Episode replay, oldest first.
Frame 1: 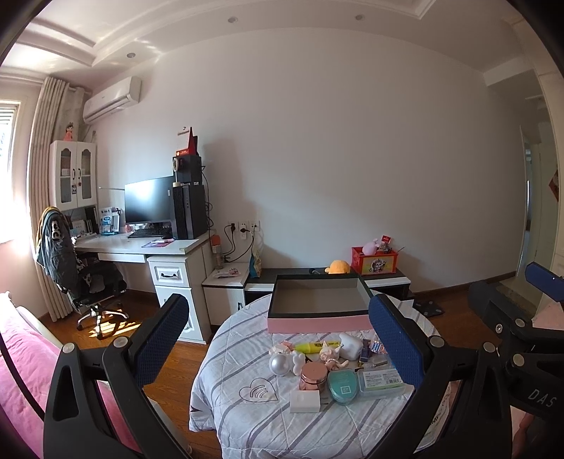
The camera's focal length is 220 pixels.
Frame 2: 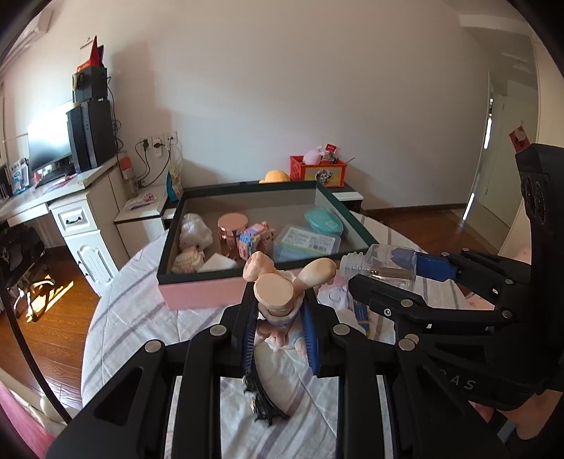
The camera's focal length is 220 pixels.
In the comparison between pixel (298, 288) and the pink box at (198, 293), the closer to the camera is pixel (298, 288).
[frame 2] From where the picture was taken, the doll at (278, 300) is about 9 centimetres away.
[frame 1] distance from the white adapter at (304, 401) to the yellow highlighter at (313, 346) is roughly 16 centimetres
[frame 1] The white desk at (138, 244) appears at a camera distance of 135 centimetres.
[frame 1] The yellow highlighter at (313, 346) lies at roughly 42 centimetres from the camera.
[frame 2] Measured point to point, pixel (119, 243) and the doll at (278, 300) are 127 centimetres apart.
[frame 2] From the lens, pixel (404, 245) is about 36 centimetres away.
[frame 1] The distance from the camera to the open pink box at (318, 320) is 48 centimetres.
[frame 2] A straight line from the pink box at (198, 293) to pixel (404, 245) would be 35 centimetres long.
